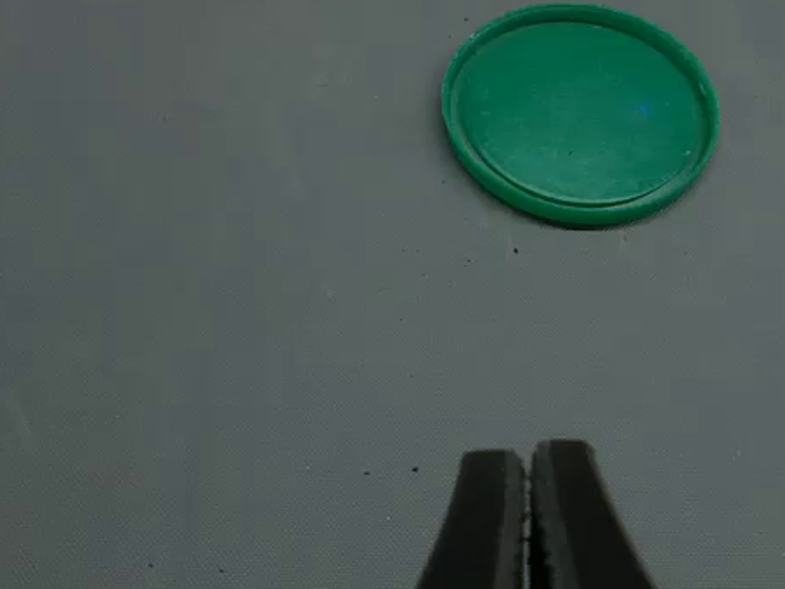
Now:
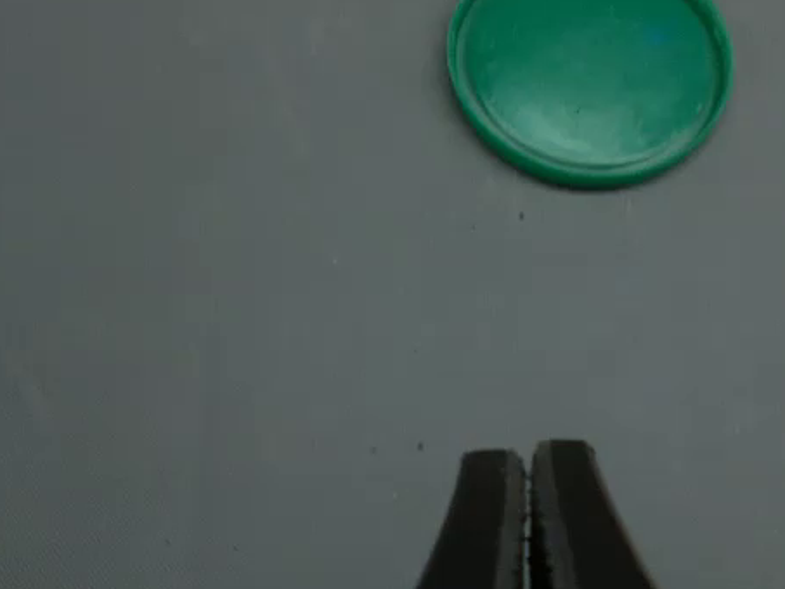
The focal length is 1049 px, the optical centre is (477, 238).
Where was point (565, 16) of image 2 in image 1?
[556, 71]
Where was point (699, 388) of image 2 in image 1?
[698, 414]
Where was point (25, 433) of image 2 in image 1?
[9, 459]
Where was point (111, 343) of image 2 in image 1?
[102, 371]
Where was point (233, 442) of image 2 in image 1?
[223, 468]
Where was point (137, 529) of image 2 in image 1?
[121, 554]
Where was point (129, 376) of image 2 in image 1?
[118, 403]
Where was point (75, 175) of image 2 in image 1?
[74, 214]
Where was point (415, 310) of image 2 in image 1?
[410, 339]
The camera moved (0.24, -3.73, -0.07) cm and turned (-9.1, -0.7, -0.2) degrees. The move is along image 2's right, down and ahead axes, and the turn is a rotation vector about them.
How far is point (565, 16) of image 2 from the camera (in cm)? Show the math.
Same point in image 1: (556, 71)
Lens distortion: small
With the camera's turn undone = (556, 71) rotated by (9.1, 0.7, 0.2) degrees = (573, -106)
Shift in y = -106 − 16 = -122 px
Pixels from centre = -106 − 238 = -344 px
Depth = (focal length × move down − pixels from centre × move ahead) / shift = (1049 × (-3.73) − (-344) × (-0.07)) / (-122) = (-3912.77 − 24.08) / (-122) = -3936.85 / (-122) = 32.3 cm
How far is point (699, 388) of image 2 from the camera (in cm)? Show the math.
Same point in image 1: (698, 414)
Lens distortion: small
With the camera's turn undone = (698, 414) rotated by (9.1, 0.7, 0.2) degrees = (708, 247)
Shift in y = 247 − 388 = -141 px
Pixels from centre = 247 − 238 = 9 px
Depth = (focal length × move down − pixels from centre × move ahead) / shift = (1049 × (-3.73) − 9 × (-0.07)) / (-141) = (-3912.77 − (-0.63)) / (-141) = -3912.14 / (-141) = 27.7 cm
